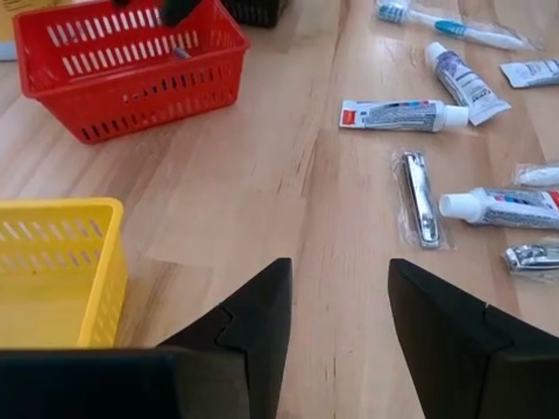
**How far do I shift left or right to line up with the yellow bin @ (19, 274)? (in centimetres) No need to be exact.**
About 18 centimetres left, I think.

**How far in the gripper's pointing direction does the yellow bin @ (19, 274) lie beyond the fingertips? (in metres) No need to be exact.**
Roughly 0.10 metres.

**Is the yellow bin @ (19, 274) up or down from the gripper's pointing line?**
It's down in the gripper's frame.

